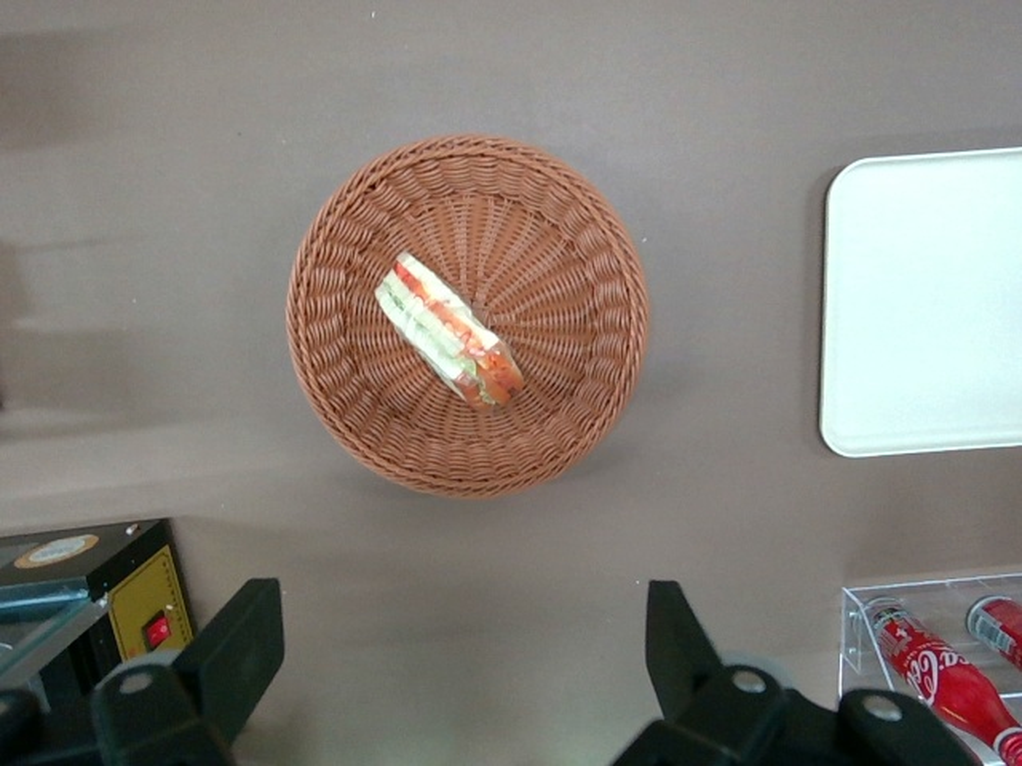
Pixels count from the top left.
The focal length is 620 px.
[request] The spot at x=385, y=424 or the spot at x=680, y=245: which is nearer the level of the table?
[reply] The spot at x=680, y=245.
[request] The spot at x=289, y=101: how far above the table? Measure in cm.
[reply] 0.0cm.
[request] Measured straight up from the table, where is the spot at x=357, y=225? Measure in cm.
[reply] 3.1cm.
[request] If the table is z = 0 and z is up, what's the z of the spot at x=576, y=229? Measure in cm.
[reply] 2.5cm.
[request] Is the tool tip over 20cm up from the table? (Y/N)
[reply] Y.
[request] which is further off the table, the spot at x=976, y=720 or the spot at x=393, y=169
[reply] The spot at x=976, y=720.
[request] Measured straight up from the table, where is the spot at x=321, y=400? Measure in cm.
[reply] 5.7cm.
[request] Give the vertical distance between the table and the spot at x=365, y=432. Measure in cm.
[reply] 4.3cm.
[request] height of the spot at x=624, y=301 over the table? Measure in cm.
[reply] 4.5cm.
